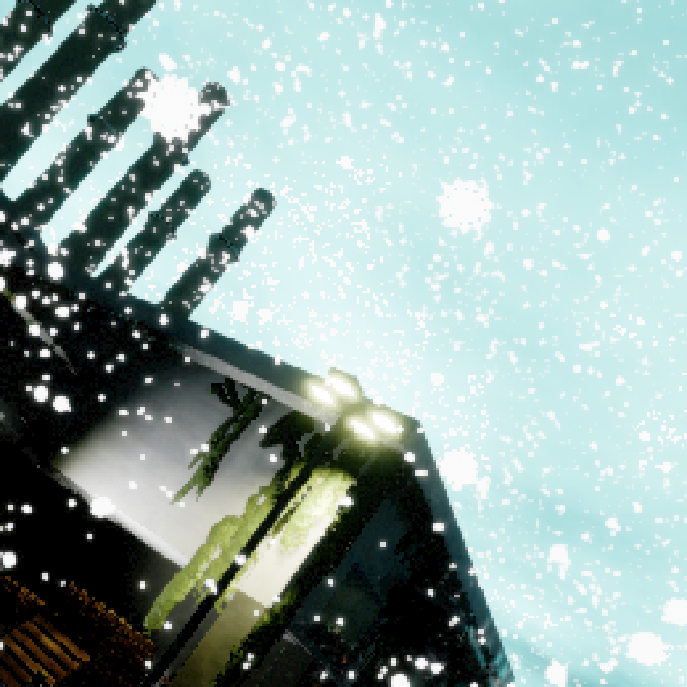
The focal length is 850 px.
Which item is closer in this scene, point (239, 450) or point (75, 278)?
point (239, 450)

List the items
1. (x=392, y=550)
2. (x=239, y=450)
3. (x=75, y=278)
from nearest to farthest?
(x=239, y=450), (x=392, y=550), (x=75, y=278)

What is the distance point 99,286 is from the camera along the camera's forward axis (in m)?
27.0

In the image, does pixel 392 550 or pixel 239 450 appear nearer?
pixel 239 450

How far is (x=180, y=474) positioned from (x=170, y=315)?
5090 millimetres

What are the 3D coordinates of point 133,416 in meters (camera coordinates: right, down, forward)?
(-6.37, 2.26, 24.61)

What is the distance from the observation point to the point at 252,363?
23246mm

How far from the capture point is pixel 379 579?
2481cm

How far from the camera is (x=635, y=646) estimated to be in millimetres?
4454

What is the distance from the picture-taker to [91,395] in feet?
84.1

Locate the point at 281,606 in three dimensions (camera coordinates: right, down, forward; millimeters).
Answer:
(-1544, 6348, 19472)

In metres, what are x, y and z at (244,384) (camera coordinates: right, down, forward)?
(-2.96, 1.30, 24.11)

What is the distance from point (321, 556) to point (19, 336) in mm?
10279

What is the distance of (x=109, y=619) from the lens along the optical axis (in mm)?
18615

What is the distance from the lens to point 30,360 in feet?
76.1

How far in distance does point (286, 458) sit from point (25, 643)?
8.14m

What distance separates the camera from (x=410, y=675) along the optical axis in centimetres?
2991

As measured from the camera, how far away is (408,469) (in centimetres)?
2150

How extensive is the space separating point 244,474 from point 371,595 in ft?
19.8

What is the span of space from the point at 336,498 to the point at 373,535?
3.57 meters

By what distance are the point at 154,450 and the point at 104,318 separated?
5491mm

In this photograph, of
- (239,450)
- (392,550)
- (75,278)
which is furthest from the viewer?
(75,278)
